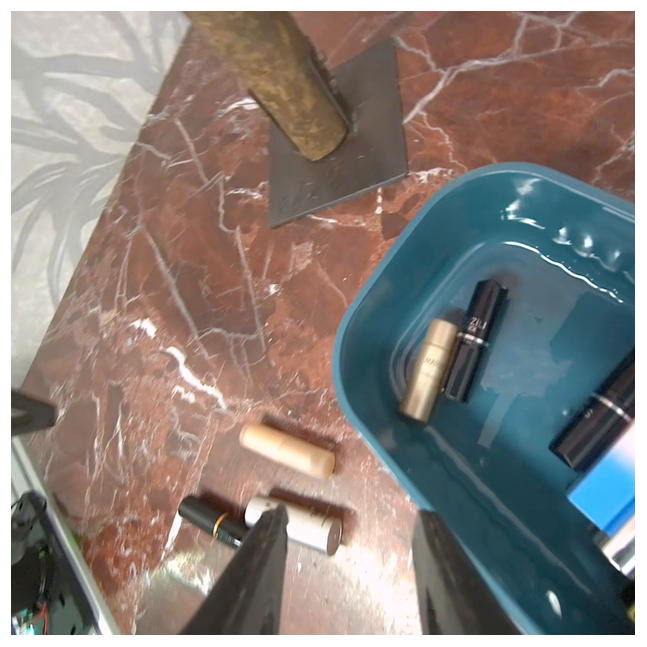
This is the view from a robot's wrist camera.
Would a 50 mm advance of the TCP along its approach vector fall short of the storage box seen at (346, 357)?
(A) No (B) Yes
B
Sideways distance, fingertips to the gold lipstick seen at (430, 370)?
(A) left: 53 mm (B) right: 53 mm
B
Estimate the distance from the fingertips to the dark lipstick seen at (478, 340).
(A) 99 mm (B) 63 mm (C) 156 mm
C
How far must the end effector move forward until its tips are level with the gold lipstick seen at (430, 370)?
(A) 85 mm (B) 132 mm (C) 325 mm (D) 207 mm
B
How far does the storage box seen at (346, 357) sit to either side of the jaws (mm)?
left: 2 mm
